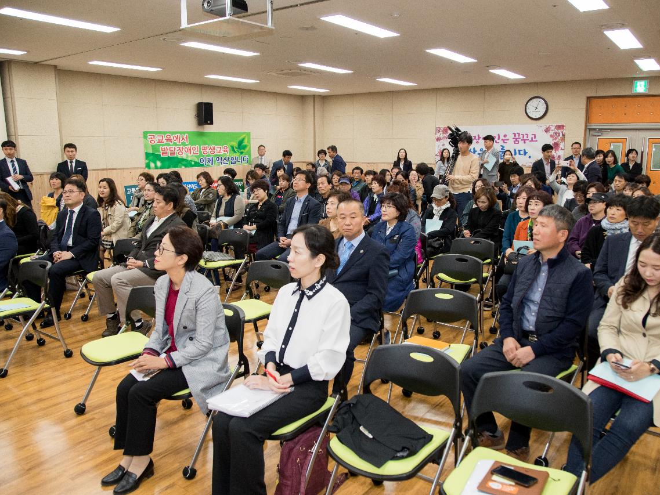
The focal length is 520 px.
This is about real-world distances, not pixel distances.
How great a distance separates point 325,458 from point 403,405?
1.11m

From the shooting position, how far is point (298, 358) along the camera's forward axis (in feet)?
8.64

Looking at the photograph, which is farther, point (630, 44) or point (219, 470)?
point (630, 44)

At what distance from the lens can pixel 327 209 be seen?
5.26m

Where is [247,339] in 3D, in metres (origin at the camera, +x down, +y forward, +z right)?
(0.88, 4.94, -0.78)

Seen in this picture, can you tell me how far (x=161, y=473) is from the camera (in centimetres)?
295

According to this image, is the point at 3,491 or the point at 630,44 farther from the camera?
the point at 630,44

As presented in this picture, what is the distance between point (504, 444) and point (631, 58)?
849 cm

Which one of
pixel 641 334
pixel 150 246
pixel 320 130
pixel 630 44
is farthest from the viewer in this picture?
pixel 320 130

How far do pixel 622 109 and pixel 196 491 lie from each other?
12552 millimetres

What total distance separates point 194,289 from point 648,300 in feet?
8.10

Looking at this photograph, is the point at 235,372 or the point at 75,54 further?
the point at 75,54

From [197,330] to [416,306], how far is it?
4.84 feet

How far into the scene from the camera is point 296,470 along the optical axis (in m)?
2.52

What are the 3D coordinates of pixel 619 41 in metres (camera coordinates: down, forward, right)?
(-3.01, 7.56, 4.23)

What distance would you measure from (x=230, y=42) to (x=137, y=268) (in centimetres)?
434

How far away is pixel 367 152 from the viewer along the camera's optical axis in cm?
1567

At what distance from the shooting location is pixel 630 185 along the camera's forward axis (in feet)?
19.2

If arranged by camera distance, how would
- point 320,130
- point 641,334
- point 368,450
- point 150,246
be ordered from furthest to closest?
point 320,130, point 150,246, point 641,334, point 368,450

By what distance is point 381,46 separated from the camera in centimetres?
801

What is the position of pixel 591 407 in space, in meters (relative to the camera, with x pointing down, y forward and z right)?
(0.64, 2.05, 1.04)

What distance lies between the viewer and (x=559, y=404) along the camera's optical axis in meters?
2.18

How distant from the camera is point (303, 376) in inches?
99.3
